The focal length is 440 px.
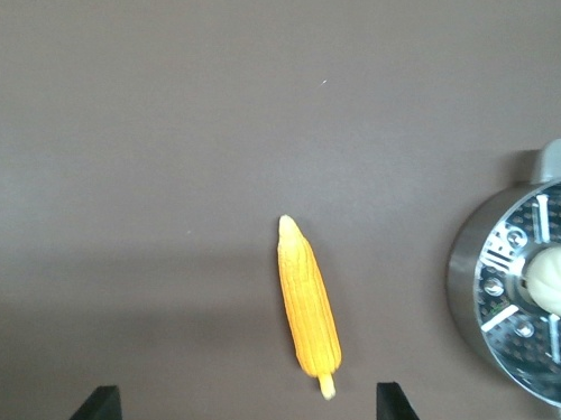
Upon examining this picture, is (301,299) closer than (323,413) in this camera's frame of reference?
Yes

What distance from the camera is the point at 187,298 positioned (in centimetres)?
50.2

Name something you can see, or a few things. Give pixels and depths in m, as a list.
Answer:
- corn (309, 310): 0.463 m

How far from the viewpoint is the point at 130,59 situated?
0.507m

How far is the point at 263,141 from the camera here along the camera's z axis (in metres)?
0.502

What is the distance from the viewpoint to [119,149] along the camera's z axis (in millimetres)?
506

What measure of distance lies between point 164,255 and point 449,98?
37.3 cm

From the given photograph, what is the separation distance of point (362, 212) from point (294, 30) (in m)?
0.221

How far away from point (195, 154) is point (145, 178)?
66 mm

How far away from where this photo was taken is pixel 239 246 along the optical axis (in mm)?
502

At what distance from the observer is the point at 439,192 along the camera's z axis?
0.497 m

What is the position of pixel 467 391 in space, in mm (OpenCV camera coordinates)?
(217, 212, 493)

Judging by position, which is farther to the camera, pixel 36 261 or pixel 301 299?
pixel 36 261

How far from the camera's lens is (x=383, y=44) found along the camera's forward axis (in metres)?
0.500

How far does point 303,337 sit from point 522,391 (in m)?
0.268

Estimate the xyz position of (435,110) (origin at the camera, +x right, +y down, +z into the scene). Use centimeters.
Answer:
(17.6, -11.3, 49.8)

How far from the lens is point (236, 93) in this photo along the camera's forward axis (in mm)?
504
